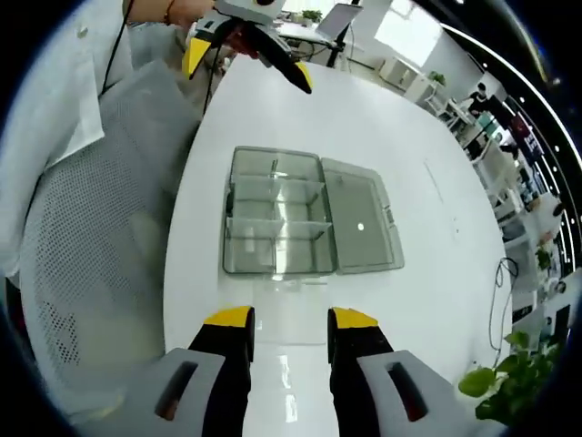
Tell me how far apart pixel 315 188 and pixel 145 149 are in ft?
0.79

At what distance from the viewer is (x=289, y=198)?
0.27 metres

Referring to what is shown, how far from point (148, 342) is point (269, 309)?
156 millimetres

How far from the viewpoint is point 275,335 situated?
19.1 cm

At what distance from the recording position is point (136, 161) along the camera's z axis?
0.18 metres

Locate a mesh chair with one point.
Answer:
(83, 273)

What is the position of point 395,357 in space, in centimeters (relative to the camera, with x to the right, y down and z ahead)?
(3.8, 5.0, 5.1)

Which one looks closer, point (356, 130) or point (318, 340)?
point (318, 340)

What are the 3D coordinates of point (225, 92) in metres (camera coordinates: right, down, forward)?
(-0.154, -0.305, 0.357)

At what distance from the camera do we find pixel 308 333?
200 millimetres

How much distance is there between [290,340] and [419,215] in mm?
333

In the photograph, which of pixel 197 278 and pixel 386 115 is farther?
pixel 386 115

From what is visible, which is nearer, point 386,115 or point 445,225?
point 445,225

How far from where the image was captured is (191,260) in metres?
0.20

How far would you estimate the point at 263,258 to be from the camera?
0.23 m

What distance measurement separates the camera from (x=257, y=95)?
1.227 ft

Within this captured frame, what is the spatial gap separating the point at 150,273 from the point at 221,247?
102 millimetres

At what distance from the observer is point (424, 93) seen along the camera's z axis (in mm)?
2210
